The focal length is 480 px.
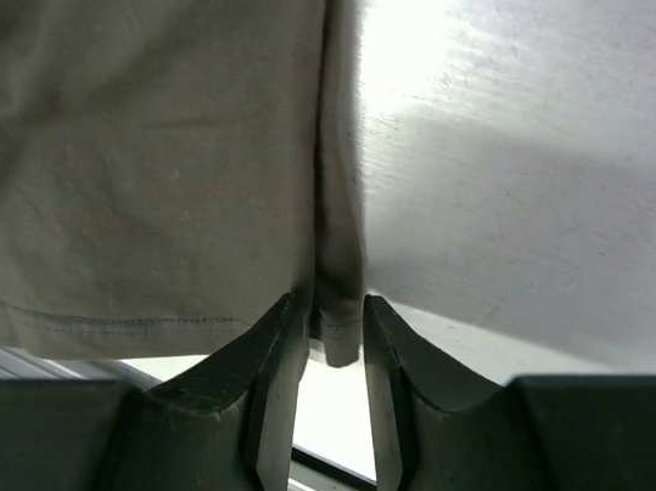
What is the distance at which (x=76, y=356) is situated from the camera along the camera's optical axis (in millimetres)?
194

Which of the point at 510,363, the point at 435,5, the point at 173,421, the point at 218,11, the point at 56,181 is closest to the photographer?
the point at 173,421

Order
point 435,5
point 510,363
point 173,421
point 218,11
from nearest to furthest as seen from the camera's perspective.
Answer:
point 173,421 < point 435,5 < point 218,11 < point 510,363

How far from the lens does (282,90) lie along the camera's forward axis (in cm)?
12.9

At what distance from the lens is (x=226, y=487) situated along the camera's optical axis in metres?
0.058

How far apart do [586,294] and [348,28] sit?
0.093 metres

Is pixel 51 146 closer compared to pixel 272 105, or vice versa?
pixel 272 105

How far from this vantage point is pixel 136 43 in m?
0.135

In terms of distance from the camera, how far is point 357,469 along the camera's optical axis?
0.739ft

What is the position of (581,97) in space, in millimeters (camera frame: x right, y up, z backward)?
(55, 32, -102)

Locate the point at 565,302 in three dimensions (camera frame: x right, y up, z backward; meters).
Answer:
(0.066, -0.016, -0.131)

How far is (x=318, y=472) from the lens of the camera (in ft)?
0.816

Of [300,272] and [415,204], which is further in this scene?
[300,272]

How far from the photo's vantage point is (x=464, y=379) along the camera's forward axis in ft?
0.261

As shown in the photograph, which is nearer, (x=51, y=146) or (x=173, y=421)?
(x=173, y=421)

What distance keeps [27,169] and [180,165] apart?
6.6cm

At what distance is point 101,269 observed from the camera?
183mm

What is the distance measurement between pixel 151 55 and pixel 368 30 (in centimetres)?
6.5

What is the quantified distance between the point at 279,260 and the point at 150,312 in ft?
0.204

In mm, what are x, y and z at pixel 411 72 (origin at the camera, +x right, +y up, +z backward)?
(20, 42, -114)

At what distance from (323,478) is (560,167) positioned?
0.204 m

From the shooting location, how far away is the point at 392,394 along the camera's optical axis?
7.4cm

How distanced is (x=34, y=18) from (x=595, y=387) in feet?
0.572
